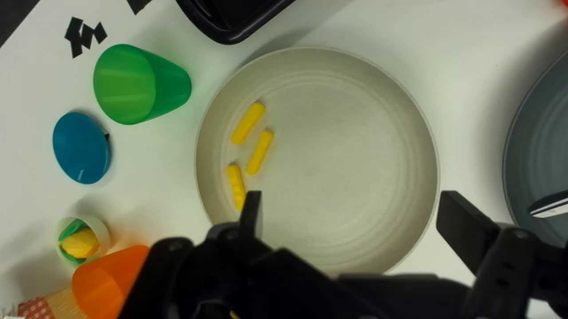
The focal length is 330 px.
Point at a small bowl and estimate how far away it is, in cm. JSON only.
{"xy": [104, 235], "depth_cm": 43.7}
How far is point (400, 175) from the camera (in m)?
0.323
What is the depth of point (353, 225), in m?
0.349
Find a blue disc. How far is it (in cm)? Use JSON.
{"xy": [81, 149], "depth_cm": 44.0}
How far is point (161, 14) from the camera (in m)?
0.377
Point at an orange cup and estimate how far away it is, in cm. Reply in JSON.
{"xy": [104, 283], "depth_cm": 38.6}
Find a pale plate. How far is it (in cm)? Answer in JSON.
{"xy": [337, 146], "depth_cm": 33.9}
